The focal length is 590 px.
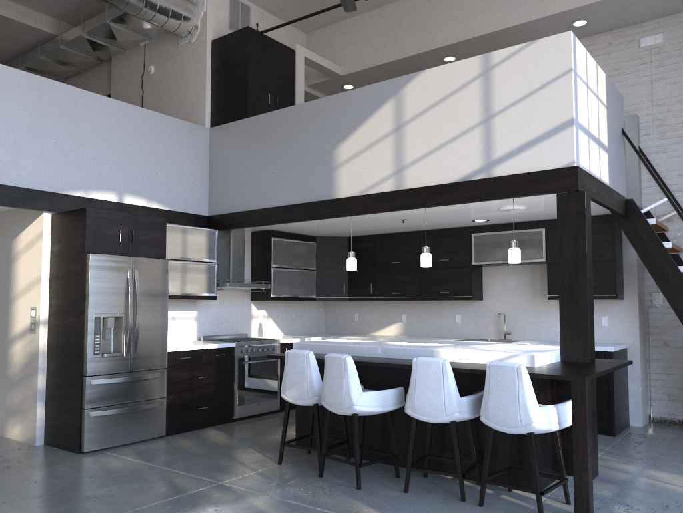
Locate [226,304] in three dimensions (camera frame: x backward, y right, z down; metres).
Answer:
(-7.46, -1.45, 0.49)

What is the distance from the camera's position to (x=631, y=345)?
646cm

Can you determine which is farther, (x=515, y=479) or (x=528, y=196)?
(x=528, y=196)

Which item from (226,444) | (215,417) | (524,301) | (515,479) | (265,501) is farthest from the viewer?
(524,301)

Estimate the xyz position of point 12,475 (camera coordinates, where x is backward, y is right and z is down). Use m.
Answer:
(-4.54, -2.53, 1.61)

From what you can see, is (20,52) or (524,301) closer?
(524,301)

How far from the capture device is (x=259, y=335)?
7900 mm

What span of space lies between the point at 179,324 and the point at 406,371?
3179 millimetres

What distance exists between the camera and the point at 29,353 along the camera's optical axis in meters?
5.68

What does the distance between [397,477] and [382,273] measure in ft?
12.7

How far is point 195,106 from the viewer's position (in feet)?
24.6

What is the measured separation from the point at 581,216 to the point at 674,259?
2671mm

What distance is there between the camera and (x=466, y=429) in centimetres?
447

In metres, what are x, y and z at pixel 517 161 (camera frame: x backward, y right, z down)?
(-4.94, 1.47, -0.86)

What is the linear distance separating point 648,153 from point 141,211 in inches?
228

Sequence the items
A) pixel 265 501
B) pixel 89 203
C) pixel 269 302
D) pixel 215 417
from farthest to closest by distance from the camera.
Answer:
1. pixel 269 302
2. pixel 215 417
3. pixel 89 203
4. pixel 265 501

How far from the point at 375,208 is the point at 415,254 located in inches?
84.9

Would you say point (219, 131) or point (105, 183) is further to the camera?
point (219, 131)

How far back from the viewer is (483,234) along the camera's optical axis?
7.20 metres

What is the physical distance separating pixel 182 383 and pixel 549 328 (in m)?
4.23

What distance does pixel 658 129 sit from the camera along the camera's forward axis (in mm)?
6771

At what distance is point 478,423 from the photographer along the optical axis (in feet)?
14.5

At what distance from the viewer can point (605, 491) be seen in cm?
417
